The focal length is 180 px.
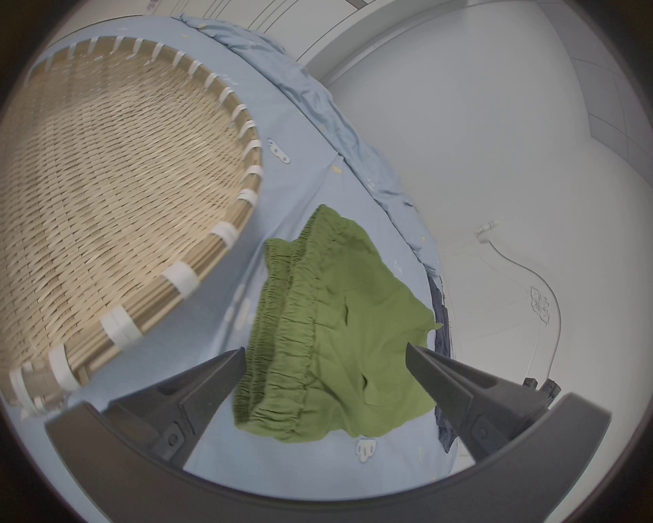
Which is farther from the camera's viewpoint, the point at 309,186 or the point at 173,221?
the point at 309,186

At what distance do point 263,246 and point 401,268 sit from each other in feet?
1.417

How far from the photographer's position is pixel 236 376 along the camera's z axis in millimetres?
78

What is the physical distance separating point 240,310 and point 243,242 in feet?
0.203

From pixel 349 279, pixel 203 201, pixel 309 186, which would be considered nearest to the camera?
pixel 203 201

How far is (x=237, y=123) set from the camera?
116 millimetres

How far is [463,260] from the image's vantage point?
1.064 meters

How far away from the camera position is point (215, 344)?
0.105 meters

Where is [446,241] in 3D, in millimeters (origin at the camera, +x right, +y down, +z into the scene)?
(974, -164, 1260)

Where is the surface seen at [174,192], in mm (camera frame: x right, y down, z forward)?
(-124, -57, 111)

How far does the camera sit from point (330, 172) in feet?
1.217

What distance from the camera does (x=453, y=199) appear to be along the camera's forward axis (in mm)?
1440

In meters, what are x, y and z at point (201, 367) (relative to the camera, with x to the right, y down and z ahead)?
(-0.055, 0.047, 0.061)

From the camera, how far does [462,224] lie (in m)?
1.234

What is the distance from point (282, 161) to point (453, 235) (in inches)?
58.47

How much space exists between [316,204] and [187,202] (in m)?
0.192

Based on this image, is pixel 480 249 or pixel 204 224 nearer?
pixel 204 224

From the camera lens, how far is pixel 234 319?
12.4cm

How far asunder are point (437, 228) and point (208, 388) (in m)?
1.767

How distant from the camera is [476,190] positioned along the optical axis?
4.197 ft

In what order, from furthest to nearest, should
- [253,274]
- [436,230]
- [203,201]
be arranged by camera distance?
[436,230], [253,274], [203,201]

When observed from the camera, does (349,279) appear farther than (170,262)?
Yes

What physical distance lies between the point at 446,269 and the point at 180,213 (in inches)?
55.80
